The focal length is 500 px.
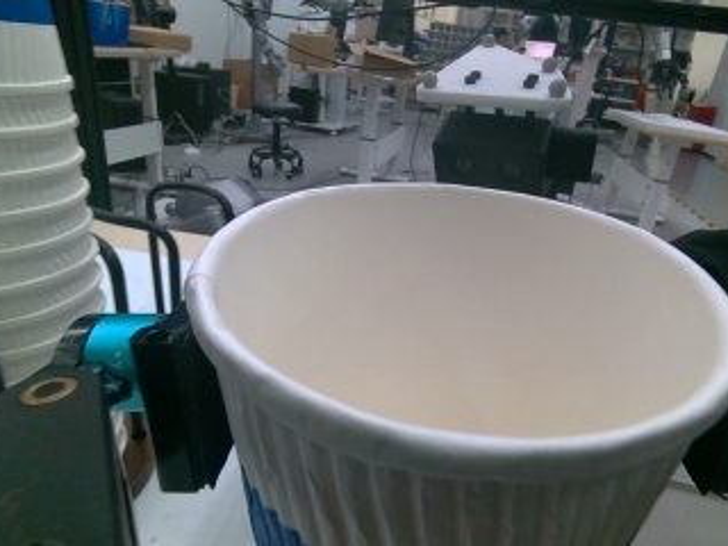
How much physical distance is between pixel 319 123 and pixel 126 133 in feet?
7.902

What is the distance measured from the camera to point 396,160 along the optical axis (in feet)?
11.329

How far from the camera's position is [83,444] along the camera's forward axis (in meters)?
0.056

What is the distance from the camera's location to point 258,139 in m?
3.810

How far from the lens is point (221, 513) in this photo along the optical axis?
0.266 m

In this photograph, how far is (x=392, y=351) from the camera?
10.2 cm

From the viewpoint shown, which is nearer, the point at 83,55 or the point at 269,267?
the point at 269,267

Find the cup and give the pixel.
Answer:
(458, 342)

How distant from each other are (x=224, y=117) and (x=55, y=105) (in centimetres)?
425.0

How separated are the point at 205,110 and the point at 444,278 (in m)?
4.256

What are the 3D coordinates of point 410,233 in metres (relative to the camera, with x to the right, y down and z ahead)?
(0.009, -0.008, 0.096)

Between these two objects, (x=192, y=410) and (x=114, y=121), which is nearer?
(x=192, y=410)

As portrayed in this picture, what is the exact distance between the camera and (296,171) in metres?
3.338

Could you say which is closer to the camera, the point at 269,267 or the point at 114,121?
the point at 269,267

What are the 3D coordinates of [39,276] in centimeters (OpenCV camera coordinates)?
(-13.1, 0.1, 20.7)

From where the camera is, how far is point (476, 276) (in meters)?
0.097

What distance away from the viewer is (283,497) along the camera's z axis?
6.1cm
